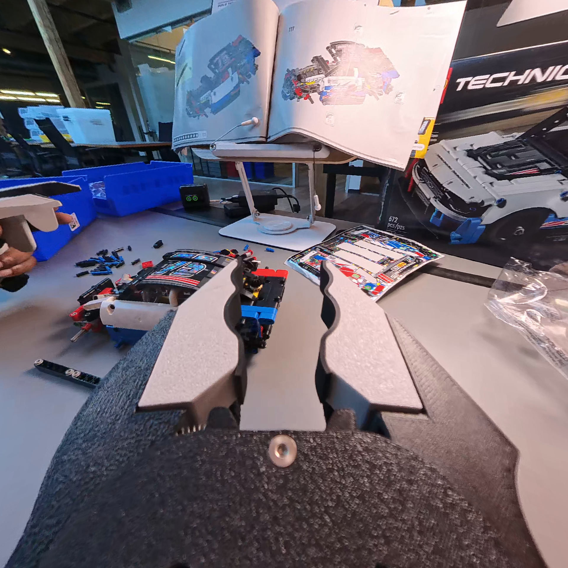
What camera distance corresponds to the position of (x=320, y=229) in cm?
52.6

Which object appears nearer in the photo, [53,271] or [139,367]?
[139,367]

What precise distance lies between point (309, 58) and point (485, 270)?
40.7 cm

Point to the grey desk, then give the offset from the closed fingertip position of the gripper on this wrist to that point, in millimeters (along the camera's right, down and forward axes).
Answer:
(445, 344), offset (166, 76, 91)

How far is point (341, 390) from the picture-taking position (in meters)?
0.07

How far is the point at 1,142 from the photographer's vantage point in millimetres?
3816

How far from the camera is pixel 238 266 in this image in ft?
0.41

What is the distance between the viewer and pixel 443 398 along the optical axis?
0.06 meters

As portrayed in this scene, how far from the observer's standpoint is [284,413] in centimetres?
18.9

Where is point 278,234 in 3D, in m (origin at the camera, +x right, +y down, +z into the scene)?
(-0.011, -0.104, 0.499)

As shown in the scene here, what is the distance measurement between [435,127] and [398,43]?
0.405ft

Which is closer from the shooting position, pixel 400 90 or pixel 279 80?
pixel 400 90

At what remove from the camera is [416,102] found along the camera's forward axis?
33.8 cm

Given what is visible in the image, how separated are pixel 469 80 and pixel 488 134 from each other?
7.4cm

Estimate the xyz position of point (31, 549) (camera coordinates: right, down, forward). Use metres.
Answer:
(-0.043, 0.045, 0.040)

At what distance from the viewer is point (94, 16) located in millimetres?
4744

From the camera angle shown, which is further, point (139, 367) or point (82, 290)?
point (82, 290)

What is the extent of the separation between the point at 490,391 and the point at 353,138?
0.34 meters
